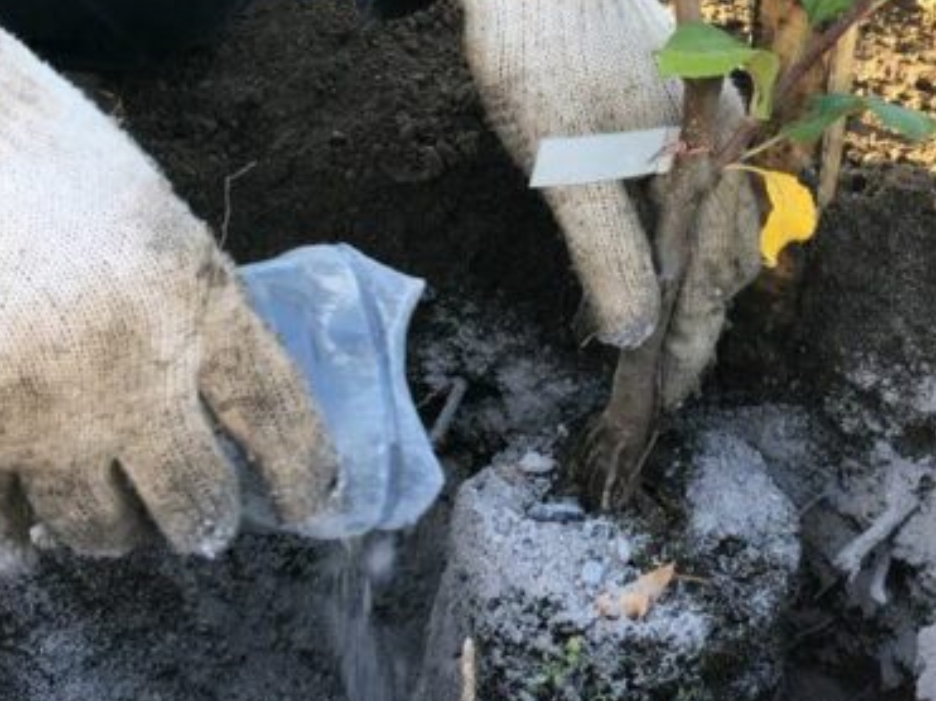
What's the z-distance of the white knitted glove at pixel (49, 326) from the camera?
Relative to the camera, the white knitted glove at pixel (49, 326) sits at a depth of 73.1 centimeters.

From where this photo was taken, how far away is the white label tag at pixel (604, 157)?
Measured from the camera, the white label tag at pixel (604, 157) is 78.3 centimeters away.

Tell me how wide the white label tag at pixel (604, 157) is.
The estimated width of the white label tag at pixel (604, 157) is 1.3 centimeters.

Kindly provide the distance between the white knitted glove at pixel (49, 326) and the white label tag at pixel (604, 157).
The Euclidean distance from the white knitted glove at pixel (49, 326) to the white label tag at pixel (604, 157) measures 17.0 centimeters.

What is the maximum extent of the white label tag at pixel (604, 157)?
The estimated length of the white label tag at pixel (604, 157) is 4.5 centimeters.

